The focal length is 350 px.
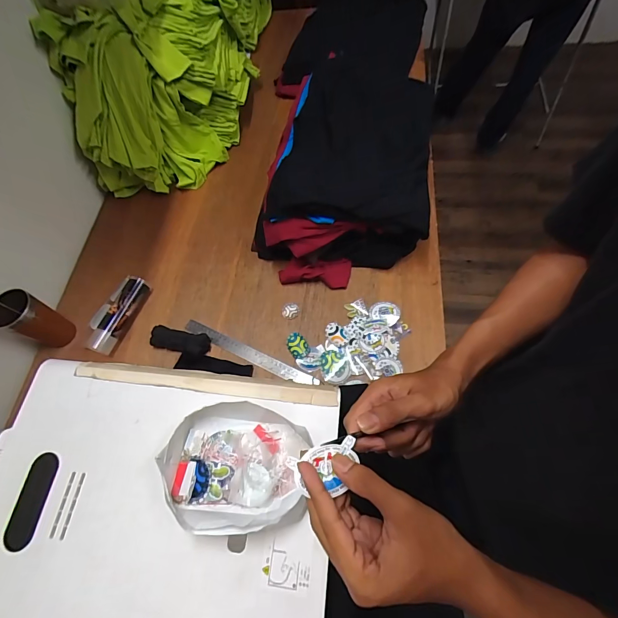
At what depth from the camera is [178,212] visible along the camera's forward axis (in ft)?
3.05

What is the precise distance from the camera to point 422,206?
717 millimetres

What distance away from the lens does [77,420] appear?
1.769 feet

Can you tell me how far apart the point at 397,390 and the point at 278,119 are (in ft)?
3.27

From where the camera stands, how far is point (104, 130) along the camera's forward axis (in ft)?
2.71

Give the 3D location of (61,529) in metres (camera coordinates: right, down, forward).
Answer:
(-0.340, 0.302, 0.481)

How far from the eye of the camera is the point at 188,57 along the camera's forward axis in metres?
0.82

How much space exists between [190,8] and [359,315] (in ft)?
2.62

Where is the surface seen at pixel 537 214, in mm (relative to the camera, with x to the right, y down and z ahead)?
(1136, -471, 1739)

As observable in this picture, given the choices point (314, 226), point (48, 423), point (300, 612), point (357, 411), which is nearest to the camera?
point (357, 411)

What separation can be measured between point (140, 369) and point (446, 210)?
1.66 meters

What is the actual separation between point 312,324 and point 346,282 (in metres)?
0.13

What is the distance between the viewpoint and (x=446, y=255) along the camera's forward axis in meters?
1.69

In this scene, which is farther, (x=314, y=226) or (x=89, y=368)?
(x=314, y=226)

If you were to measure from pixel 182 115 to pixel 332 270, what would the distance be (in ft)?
1.82

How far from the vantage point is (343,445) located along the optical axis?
301 millimetres

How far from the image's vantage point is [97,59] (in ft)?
2.52

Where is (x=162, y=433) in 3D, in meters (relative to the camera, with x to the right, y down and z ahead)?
(-0.220, 0.187, 0.525)

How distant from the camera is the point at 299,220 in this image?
0.72 metres

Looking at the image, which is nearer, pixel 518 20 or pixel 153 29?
pixel 153 29

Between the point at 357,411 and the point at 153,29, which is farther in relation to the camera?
the point at 153,29

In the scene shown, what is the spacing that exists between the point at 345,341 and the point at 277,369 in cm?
15.3

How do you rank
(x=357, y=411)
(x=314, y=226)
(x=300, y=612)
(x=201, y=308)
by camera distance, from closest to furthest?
(x=357, y=411) → (x=300, y=612) → (x=314, y=226) → (x=201, y=308)
